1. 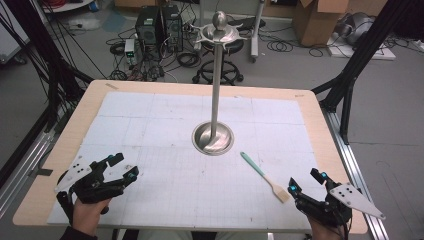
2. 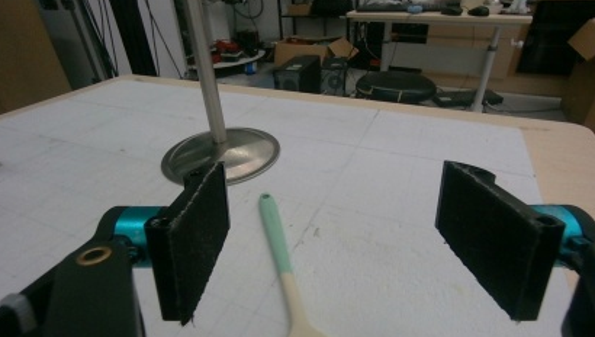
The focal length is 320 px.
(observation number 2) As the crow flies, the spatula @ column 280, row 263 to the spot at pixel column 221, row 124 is 20.1 cm.
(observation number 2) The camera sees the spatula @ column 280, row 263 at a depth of 24.8 cm.
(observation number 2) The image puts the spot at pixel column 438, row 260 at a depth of 24.4 cm.
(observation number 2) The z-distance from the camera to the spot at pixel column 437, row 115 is 47.5 cm.
